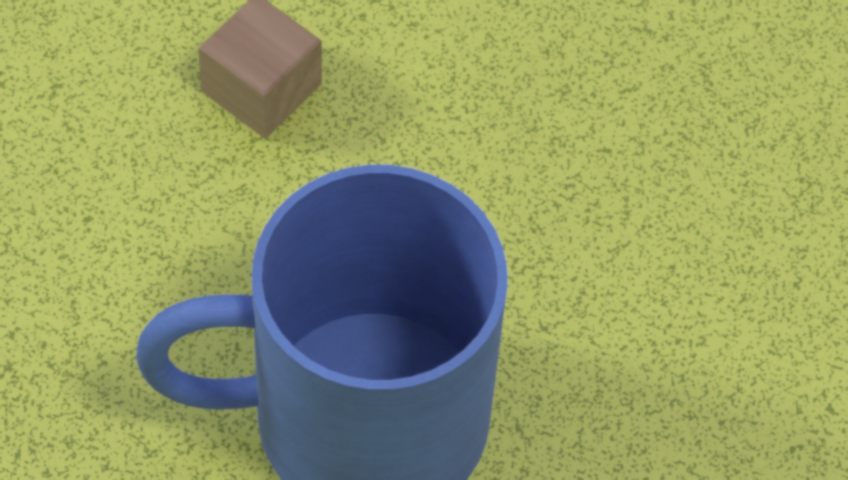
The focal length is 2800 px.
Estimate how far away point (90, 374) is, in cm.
92.1
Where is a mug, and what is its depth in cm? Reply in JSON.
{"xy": [363, 313], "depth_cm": 93.1}
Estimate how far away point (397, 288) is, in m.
0.914
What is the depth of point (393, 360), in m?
0.923
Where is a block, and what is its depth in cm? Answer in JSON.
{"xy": [260, 66], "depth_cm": 94.7}
